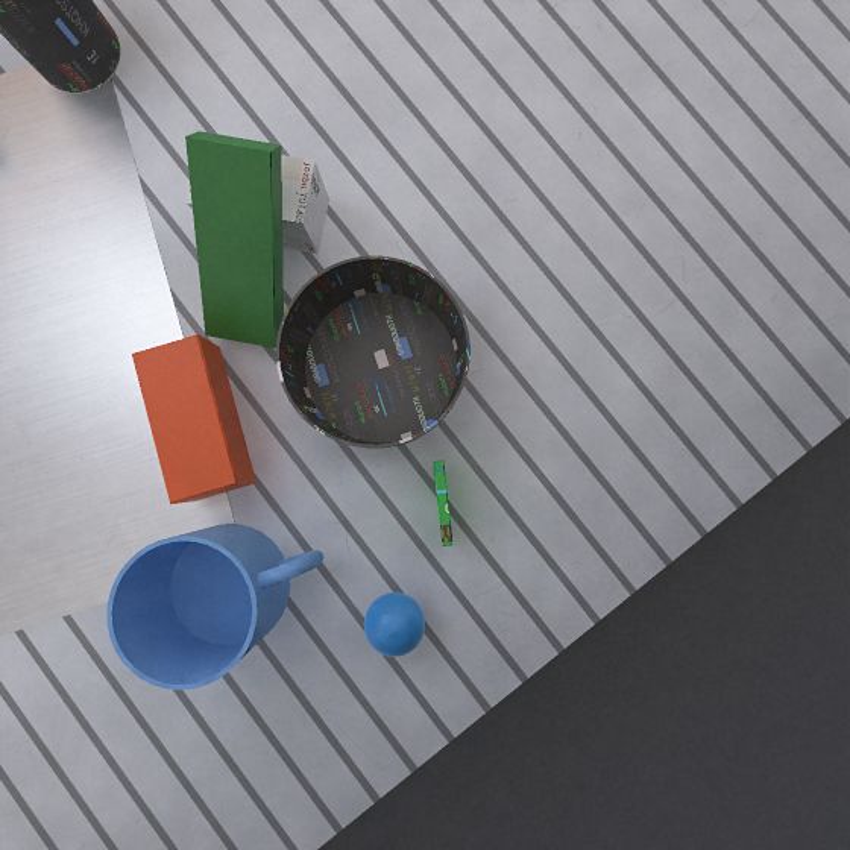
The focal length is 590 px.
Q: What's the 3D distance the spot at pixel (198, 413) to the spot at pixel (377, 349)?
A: 13.5 cm.
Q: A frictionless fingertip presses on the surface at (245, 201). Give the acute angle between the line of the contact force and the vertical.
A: 40°.
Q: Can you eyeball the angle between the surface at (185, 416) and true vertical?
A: 90°.
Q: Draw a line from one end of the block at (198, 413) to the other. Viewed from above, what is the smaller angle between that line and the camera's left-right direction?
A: 74°.
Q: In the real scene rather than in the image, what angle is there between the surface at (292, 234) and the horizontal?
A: 90°.
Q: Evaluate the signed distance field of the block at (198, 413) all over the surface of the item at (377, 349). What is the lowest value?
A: 5.0 cm.
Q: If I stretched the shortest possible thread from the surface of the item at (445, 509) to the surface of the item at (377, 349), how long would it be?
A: 1.9 cm.
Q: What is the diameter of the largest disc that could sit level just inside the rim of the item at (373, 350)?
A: 12.2 cm.
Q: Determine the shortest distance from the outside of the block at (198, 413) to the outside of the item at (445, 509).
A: 13.2 cm.
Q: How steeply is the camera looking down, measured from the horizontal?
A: 86°.
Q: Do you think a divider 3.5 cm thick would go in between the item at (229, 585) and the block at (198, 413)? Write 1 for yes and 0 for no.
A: 0
